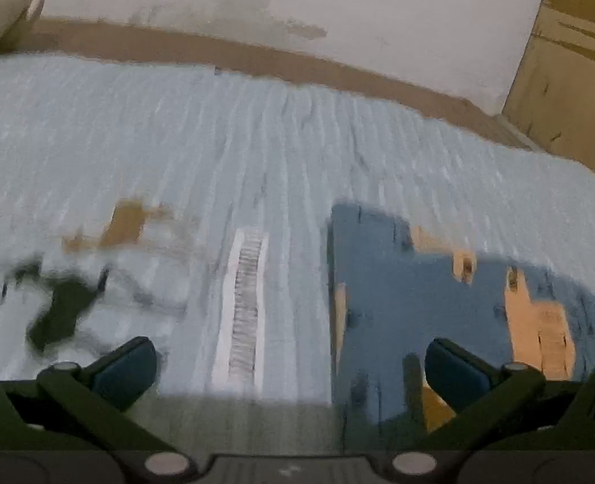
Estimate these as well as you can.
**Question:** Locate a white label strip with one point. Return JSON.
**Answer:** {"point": [244, 306]}

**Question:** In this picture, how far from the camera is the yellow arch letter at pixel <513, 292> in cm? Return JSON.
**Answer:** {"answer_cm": null}

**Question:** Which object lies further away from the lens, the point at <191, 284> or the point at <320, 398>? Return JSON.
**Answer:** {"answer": "point at <191, 284>"}

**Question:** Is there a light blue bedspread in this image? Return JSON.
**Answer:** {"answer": true}

